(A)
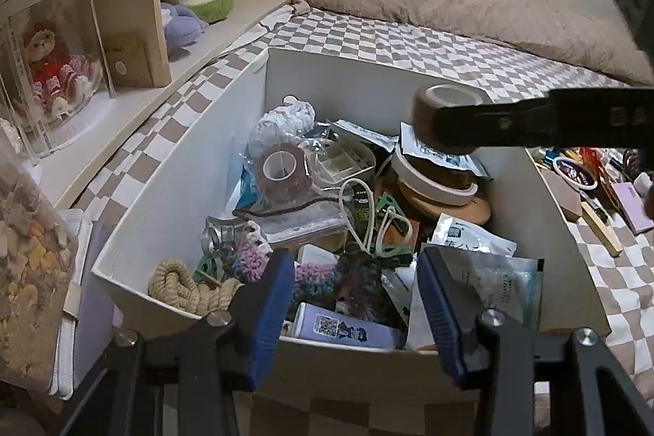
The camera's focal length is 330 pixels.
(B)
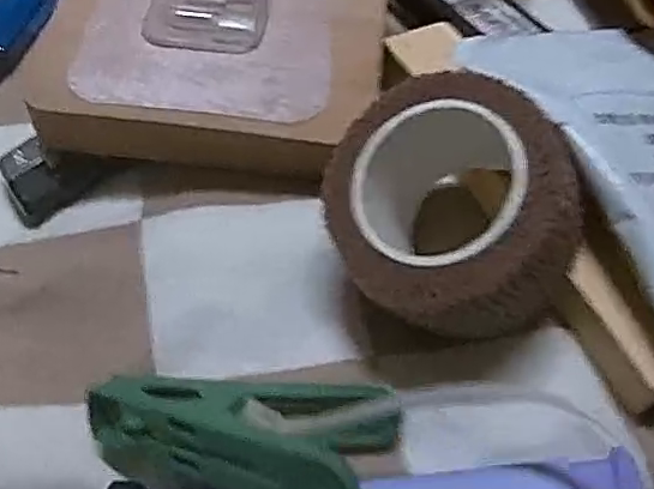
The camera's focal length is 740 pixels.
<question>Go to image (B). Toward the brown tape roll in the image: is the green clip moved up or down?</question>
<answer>Up</answer>
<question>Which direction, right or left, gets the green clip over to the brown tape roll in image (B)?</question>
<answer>Right</answer>
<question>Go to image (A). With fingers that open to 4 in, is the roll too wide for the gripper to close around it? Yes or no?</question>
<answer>No</answer>
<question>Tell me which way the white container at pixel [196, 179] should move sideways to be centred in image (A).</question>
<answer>Right</answer>
